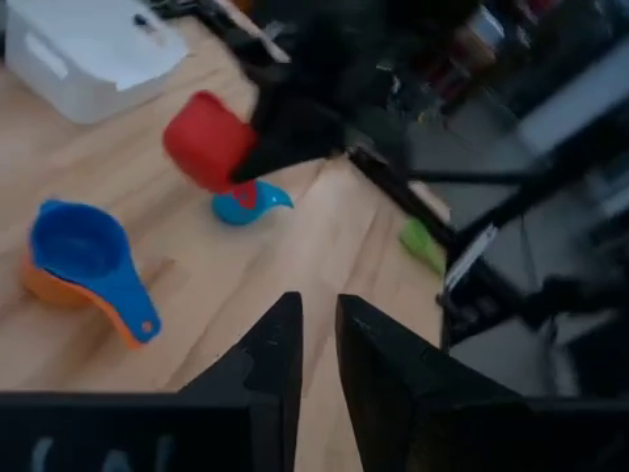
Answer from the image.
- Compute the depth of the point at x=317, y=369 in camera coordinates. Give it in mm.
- I'd say 517 millimeters.
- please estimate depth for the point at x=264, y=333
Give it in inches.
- Approximately 3.1 inches.
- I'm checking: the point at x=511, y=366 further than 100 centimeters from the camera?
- Yes
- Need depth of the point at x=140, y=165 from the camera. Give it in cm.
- About 51.4 centimeters from the camera.
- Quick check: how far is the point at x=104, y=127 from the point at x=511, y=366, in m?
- The distance is about 2.863 meters.
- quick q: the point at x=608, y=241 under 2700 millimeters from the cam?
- No
